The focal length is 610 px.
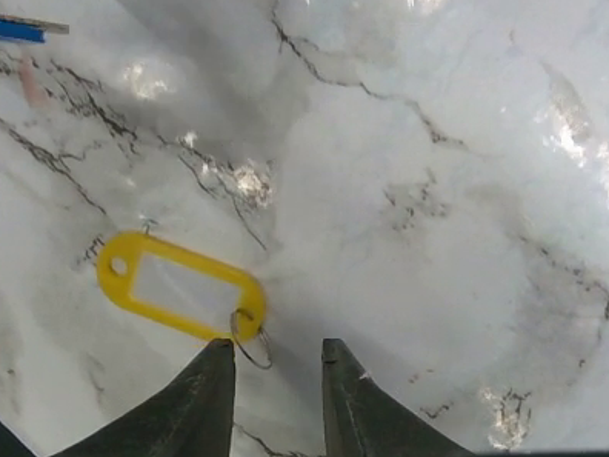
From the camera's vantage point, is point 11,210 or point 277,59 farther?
point 11,210

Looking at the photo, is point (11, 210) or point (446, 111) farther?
point (11, 210)

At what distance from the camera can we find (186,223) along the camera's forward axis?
16.3 centimetres

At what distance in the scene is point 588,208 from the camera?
14.3cm

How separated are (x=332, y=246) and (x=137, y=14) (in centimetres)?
7.6

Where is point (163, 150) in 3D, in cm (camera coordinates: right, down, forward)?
(-3.7, -2.0, 16.0)

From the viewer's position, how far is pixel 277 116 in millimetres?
153

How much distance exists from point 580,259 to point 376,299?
51 mm

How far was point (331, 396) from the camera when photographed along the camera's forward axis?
10.4 cm

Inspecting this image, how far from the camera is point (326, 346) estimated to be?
13.2 centimetres

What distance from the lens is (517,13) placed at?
0.454 feet

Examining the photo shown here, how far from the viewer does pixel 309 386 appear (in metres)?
0.17

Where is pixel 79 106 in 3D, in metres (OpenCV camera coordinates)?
(-0.060, -0.032, 0.162)

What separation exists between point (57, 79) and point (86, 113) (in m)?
0.01

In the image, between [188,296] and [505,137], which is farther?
[188,296]

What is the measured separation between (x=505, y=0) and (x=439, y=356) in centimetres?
8.7

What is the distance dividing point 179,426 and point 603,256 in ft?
0.36

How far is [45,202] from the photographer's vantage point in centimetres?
16.9

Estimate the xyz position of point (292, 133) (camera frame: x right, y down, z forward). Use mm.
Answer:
(-3, -24, 153)

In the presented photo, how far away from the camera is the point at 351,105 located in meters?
0.15

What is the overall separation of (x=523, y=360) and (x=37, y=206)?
13.8cm
